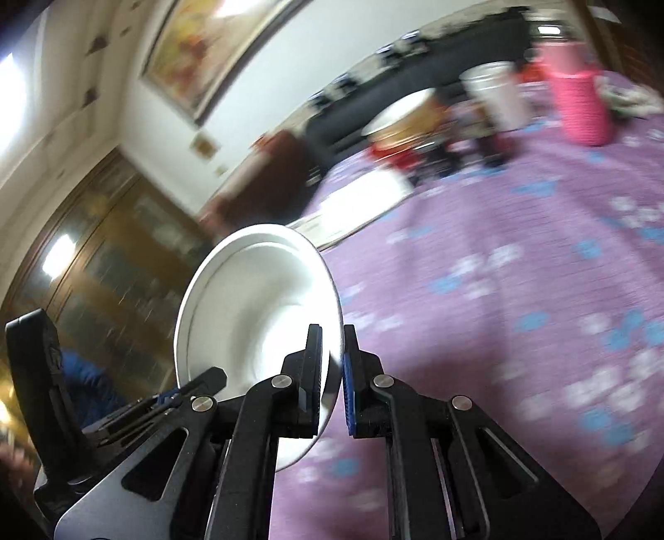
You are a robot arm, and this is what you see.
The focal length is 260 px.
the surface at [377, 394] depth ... 7.5 cm
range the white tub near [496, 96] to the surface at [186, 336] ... 50.4 cm
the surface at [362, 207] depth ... 45.0 cm
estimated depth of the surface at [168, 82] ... 153.7 cm
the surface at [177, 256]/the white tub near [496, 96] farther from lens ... the surface at [177, 256]
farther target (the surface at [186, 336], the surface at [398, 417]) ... the surface at [186, 336]
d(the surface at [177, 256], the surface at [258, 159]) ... 213.7 cm
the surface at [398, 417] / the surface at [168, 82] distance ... 279.1 cm
